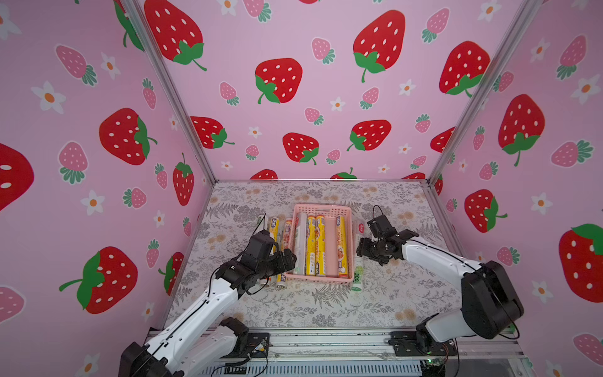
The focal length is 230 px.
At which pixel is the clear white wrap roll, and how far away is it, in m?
(301, 219), 1.035 m
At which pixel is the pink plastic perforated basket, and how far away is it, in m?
(291, 278), 0.868 m
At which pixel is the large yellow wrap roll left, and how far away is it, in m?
(281, 279), 0.862 m
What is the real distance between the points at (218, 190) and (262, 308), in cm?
65.3
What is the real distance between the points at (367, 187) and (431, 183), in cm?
36.6
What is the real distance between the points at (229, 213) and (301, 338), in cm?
63.5
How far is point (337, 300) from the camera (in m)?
0.847
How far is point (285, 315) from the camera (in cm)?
81.8
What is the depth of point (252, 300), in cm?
85.3
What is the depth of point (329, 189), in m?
1.206
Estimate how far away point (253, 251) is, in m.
0.602
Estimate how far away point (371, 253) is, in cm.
79.7
